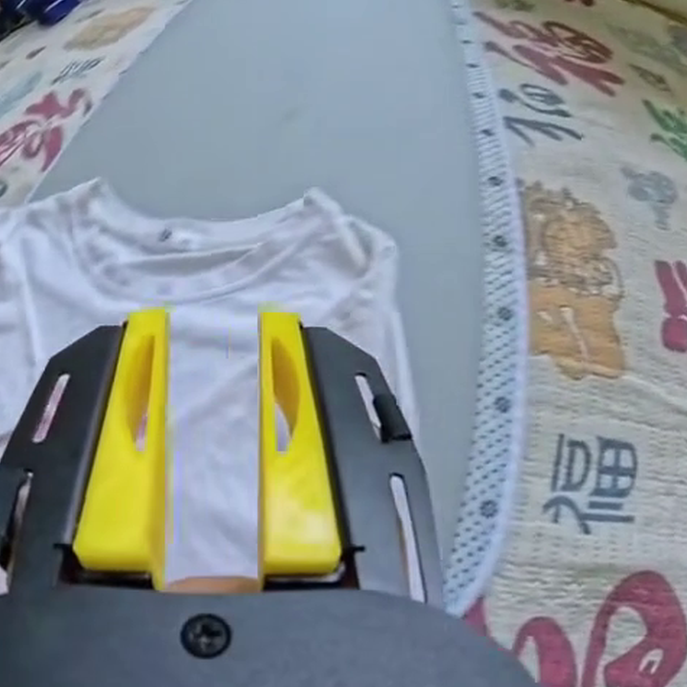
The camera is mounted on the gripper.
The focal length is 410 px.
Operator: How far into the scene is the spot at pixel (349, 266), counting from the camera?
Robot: Estimated at 33.2 cm.
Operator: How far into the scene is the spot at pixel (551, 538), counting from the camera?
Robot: Estimated at 26.3 cm.
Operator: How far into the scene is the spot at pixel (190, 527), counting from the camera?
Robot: Estimated at 24.8 cm.
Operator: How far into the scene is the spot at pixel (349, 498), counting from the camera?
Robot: Estimated at 7.2 cm.
